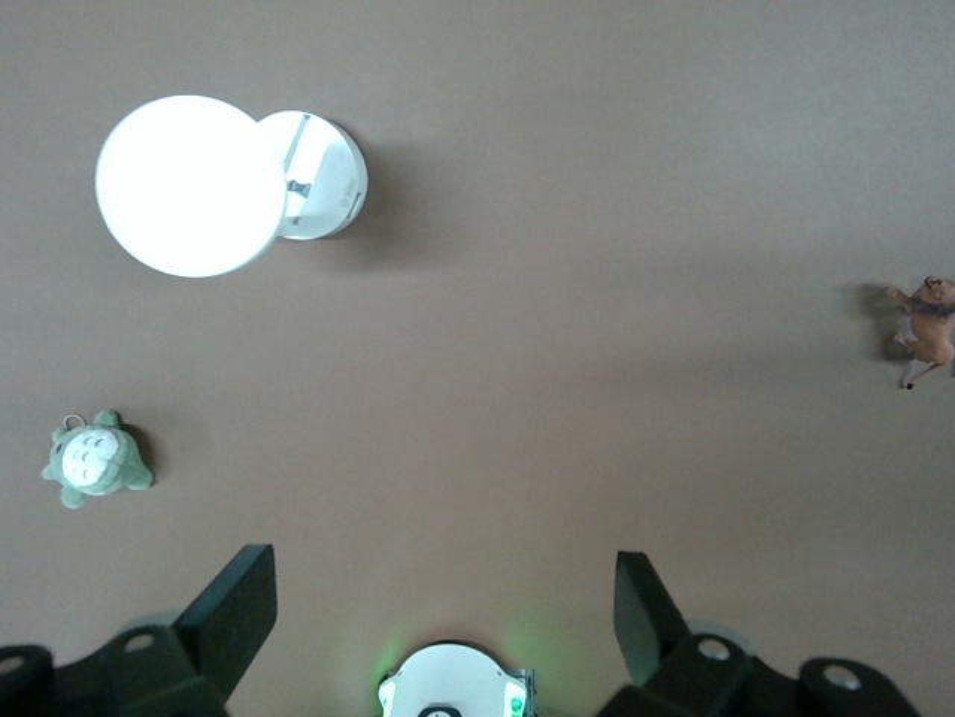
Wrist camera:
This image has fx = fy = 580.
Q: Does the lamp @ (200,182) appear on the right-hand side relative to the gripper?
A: No.
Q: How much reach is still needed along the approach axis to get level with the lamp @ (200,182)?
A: About 220 millimeters.
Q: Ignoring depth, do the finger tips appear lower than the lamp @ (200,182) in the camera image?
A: Yes.
